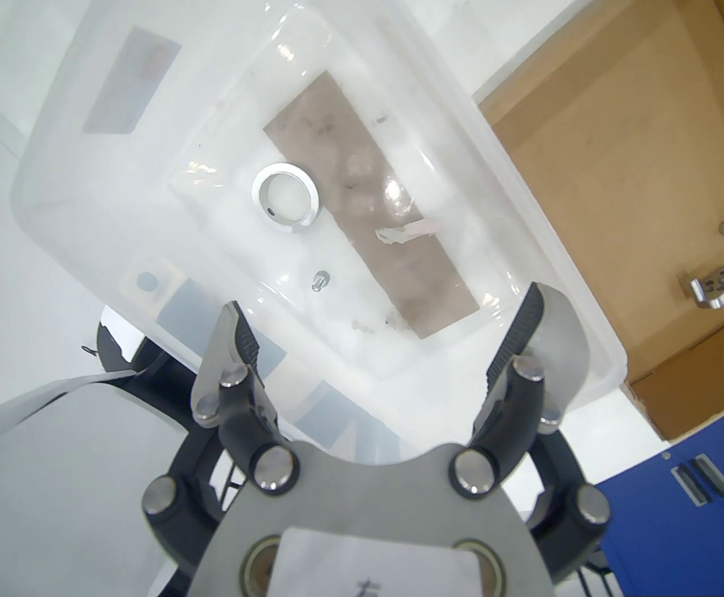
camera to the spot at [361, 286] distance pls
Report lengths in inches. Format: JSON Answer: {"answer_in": 9.4}
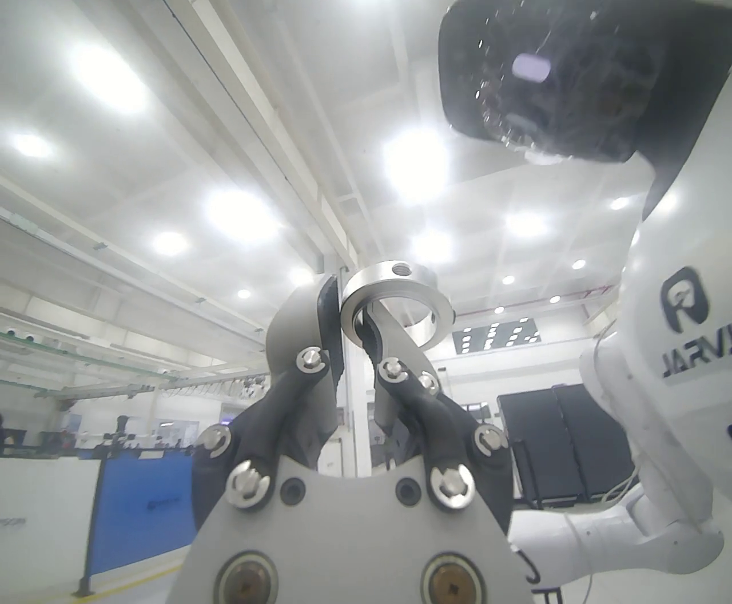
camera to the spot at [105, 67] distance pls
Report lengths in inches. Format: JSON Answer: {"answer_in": 105.6}
